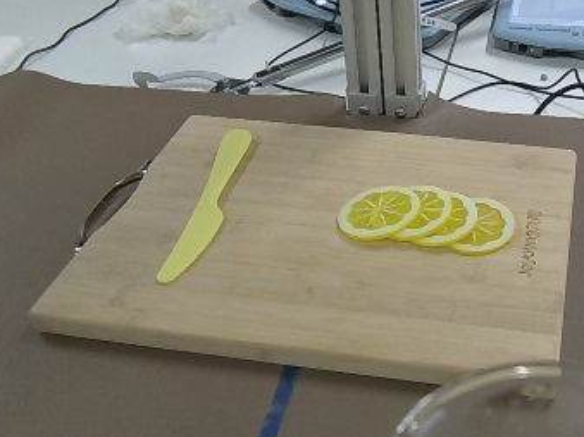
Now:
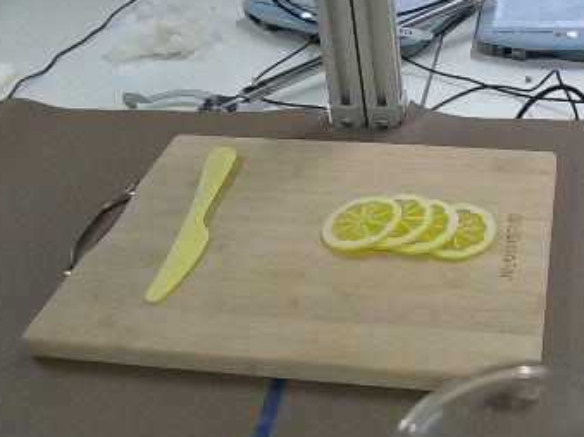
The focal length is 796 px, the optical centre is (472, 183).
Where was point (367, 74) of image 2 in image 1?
[388, 63]
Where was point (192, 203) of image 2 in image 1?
[206, 185]
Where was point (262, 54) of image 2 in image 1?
[275, 39]
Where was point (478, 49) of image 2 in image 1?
[493, 44]
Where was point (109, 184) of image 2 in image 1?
[120, 161]
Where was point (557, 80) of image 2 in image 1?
[575, 78]
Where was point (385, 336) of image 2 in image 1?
[401, 328]
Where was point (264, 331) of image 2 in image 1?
[278, 317]
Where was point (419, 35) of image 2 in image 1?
[441, 25]
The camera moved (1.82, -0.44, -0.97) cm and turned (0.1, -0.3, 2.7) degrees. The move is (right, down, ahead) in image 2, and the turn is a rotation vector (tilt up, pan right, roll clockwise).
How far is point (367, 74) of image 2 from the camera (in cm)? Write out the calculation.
In image 1: (388, 63)
Lens distortion: small
With the camera's turn undone = (388, 63) rotated by (-0.1, 0.3, -2.7) degrees = (387, 68)
Parallax in x = 387 - 367 = 20 px
Pixels from centre = 387 - 472 = -85 px
Depth = (focal length * move right - pixels from centre * move ahead) / parallax = (796 * 1.82 - (-85) * (-0.97)) / 20 = (1448.72 - 82.45) / 20 = 1366.27 / 20 = 68.3 cm
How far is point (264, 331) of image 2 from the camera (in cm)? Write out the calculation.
In image 1: (278, 317)
Lens distortion: small
With the camera's turn undone = (278, 317) rotated by (-0.1, 0.3, -2.7) degrees = (289, 327)
Parallax in x = 289 - 264 = 25 px
Pixels from centre = 289 - 472 = -183 px
Depth = (focal length * move right - pixels from centre * move ahead) / parallax = (796 * 1.82 - (-183) * (-0.97)) / 25 = (1448.72 - 177.51) / 25 = 1271.21 / 25 = 50.8 cm
